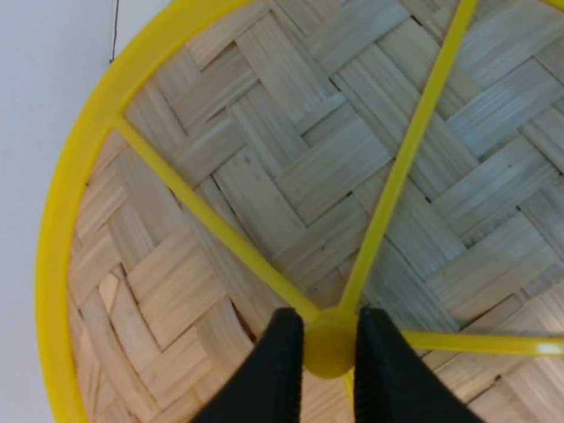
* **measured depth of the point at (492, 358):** 11.8 centimetres
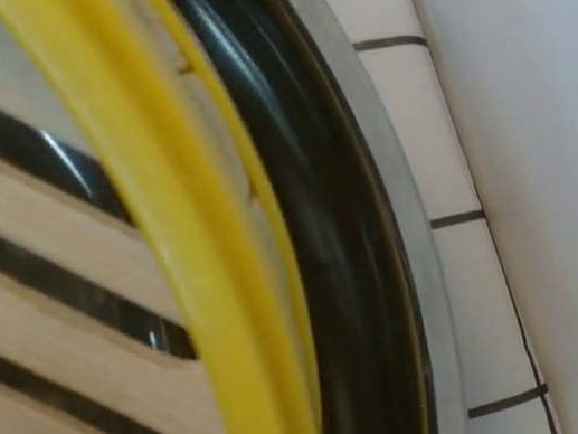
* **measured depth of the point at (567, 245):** 24.9 centimetres
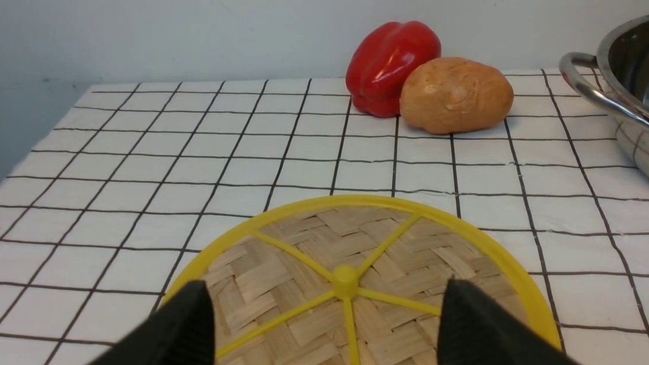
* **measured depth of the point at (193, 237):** 37.7 centimetres
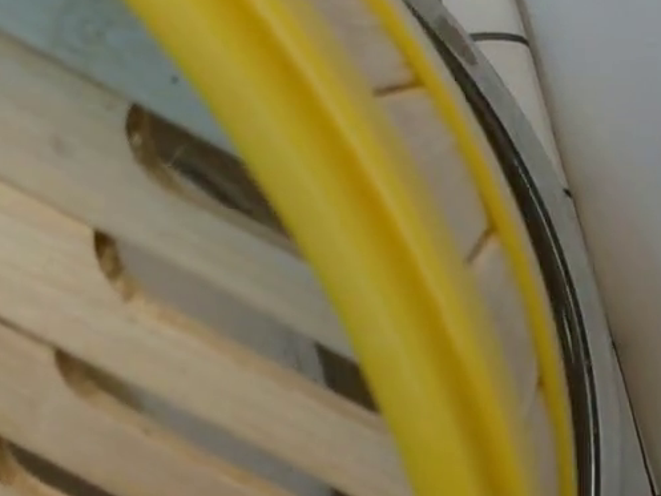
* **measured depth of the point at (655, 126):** 32.6 centimetres
